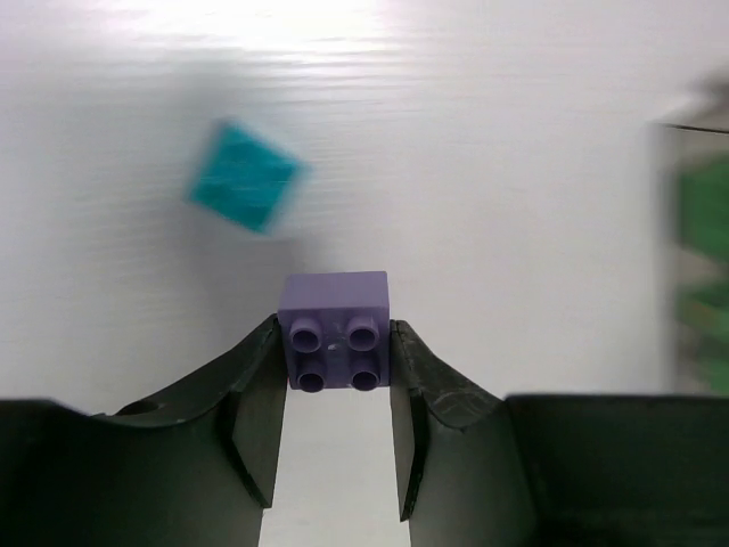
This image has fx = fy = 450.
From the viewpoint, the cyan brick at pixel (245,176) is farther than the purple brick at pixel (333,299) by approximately 1.3 in.
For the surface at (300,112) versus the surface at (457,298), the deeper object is the surface at (457,298).
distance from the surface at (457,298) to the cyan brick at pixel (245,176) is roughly 4.7 in
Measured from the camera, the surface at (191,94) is 6.0 in away.
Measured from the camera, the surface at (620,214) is 8.9 in away.
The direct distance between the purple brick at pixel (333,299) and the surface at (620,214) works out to 7.0 in.
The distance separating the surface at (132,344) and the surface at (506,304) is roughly 7.0 in.
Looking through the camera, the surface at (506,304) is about 9.1 in away.
